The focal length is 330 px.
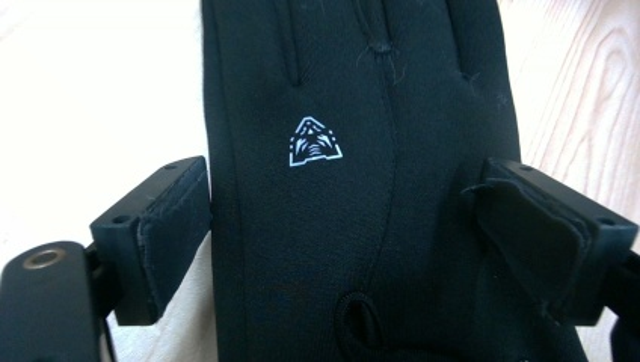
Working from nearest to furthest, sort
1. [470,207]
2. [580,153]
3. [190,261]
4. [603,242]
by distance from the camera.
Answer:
[603,242] → [190,261] → [470,207] → [580,153]

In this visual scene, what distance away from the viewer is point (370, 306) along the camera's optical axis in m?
0.09

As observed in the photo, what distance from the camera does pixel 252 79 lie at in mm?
109

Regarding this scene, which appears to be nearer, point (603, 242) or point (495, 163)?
point (603, 242)

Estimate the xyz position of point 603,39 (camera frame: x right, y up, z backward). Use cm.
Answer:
(13.7, 6.9, -15.8)

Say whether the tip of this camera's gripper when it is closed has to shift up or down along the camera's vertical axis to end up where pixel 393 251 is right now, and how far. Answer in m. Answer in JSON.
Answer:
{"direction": "down", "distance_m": 0.019}

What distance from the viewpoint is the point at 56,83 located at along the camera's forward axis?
113 millimetres

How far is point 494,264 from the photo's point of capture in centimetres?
10.0

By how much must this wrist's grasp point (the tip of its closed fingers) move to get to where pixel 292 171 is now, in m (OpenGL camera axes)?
(-0.018, 0.005, 0.011)

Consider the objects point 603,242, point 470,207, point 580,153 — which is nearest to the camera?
point 603,242

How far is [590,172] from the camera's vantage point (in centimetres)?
13.4

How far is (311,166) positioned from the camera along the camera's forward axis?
102mm

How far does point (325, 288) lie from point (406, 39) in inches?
3.83

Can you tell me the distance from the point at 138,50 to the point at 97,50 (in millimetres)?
14

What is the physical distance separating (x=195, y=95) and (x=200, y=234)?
49mm

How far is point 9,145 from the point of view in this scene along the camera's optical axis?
0.10 metres

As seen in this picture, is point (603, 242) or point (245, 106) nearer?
point (603, 242)

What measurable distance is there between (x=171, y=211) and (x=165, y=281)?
0.60 inches

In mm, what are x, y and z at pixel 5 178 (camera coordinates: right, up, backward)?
(-99, 1, -102)

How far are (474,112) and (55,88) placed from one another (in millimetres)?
147

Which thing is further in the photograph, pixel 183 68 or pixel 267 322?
pixel 183 68

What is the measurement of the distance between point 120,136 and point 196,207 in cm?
4.8

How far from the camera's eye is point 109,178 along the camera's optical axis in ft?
0.35

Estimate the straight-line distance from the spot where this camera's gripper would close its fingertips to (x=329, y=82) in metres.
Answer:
0.04

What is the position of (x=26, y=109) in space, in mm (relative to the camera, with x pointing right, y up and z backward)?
(-99, 24, -109)

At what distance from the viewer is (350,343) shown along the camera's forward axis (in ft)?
0.29

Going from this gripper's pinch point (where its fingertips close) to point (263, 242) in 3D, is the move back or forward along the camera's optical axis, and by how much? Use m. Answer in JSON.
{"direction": "back", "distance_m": 0.017}
